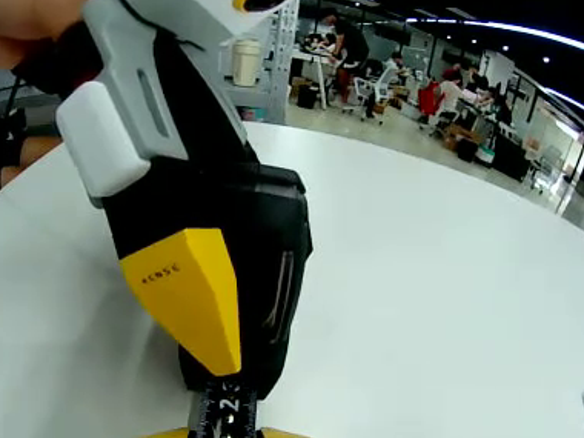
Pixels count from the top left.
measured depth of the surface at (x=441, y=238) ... 30.6 cm
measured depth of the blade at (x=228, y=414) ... 10.6 cm
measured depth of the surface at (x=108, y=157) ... 7.4 cm
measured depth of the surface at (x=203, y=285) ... 8.5 cm
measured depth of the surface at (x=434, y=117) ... 442.3 cm
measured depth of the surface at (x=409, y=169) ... 46.3 cm
